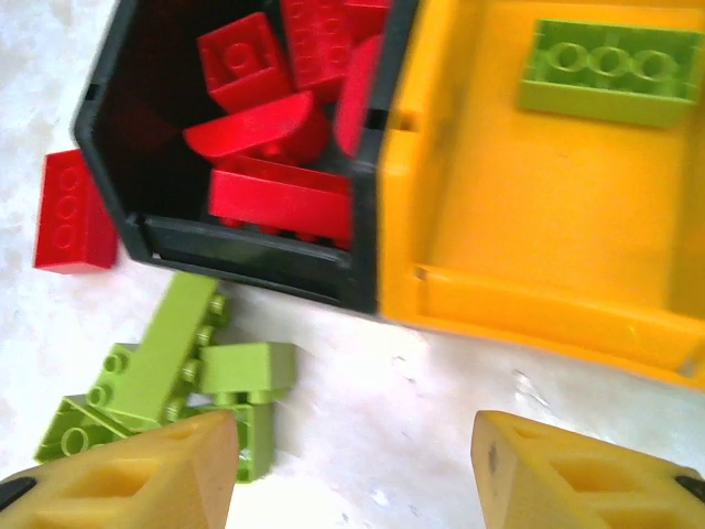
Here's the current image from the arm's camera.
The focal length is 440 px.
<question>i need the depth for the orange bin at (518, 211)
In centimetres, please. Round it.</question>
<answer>Roughly 19 centimetres.</answer>
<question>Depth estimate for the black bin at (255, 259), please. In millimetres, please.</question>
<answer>Maybe 180 millimetres.</answer>
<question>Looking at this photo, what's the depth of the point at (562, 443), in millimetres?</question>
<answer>It's 73 millimetres away.</answer>
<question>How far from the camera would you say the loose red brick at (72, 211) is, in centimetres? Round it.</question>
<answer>23 centimetres or so.</answer>
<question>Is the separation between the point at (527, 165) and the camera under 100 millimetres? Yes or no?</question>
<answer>no</answer>
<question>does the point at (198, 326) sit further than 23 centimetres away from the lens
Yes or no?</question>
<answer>no</answer>
